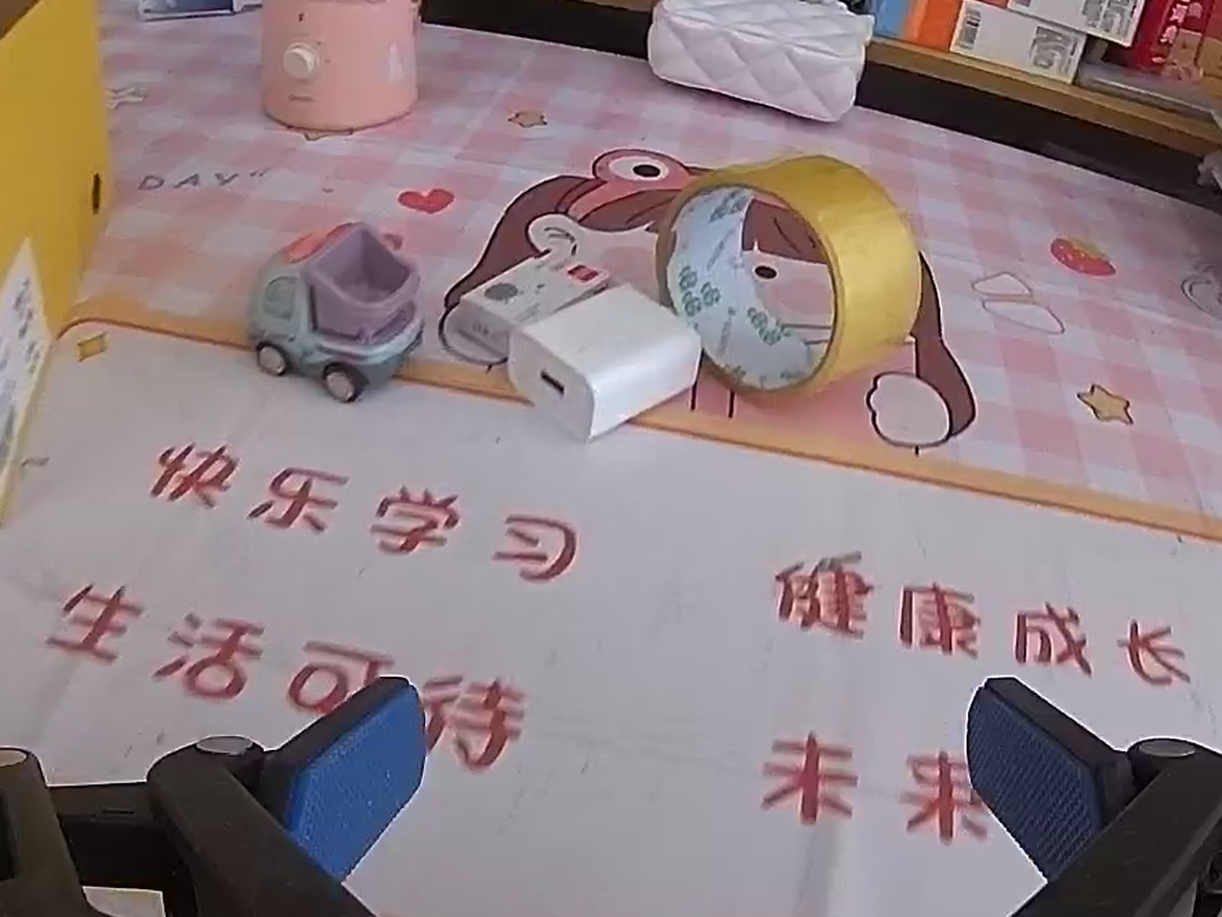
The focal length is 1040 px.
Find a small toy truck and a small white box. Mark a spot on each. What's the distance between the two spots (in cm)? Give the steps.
Small toy truck: pixel (343, 310), depth ~ 32.0 cm
Small white box: pixel (522, 298), depth ~ 37.3 cm
Offset across the image ~ 5.2 cm
Depth offset = 37.3 - 32.0 = 5.3 cm
Distance = sqrt(offset across the image**2 + depth offset**2) = sqrt(5.2**2 + 5.3**2) = 7.4 cm
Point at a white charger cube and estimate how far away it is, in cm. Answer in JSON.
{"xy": [604, 358], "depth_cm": 33.4}
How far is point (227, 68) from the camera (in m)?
0.55
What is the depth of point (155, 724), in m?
0.23
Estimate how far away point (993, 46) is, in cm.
62.9
